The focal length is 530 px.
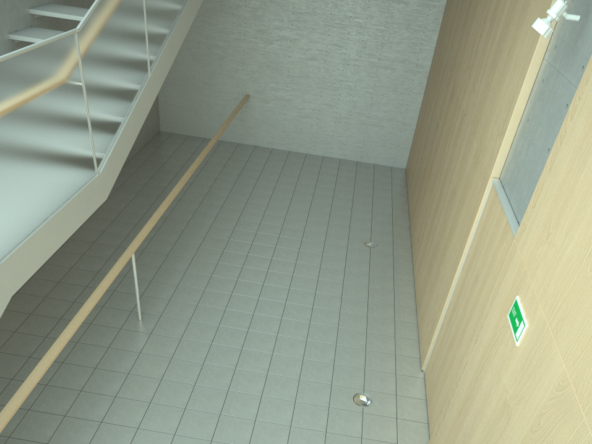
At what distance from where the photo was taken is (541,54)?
13.3 feet

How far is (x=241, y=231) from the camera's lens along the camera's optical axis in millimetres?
7656

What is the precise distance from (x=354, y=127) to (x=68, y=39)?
6.83 meters

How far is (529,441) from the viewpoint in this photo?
2.45 meters

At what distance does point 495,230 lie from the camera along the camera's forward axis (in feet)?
13.2

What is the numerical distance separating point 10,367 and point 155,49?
3.39 m

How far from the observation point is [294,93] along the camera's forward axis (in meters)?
10.3

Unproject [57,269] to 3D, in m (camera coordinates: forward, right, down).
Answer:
(6.30, -2.81, 0.54)

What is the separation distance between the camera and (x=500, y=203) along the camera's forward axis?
409 cm

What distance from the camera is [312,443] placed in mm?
4252

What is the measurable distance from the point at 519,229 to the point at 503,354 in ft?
2.61

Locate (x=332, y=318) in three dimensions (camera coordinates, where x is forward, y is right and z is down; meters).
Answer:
(5.98, 0.42, 1.07)

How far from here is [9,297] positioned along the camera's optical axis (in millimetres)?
3395

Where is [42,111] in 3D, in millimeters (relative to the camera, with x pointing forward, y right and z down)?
(3807, -1662, -689)

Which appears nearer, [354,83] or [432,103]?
[432,103]

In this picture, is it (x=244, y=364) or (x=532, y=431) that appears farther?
(x=244, y=364)

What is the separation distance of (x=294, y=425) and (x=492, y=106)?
3186mm

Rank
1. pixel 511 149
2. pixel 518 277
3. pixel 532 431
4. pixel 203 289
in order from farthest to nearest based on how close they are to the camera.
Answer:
pixel 203 289 > pixel 511 149 > pixel 518 277 > pixel 532 431

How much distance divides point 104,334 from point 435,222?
3883mm

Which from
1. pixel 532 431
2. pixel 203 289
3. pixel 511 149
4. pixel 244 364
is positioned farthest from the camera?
pixel 203 289

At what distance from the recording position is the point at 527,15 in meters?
4.47

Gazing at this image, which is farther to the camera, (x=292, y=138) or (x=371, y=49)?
(x=292, y=138)

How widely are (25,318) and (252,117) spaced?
623cm
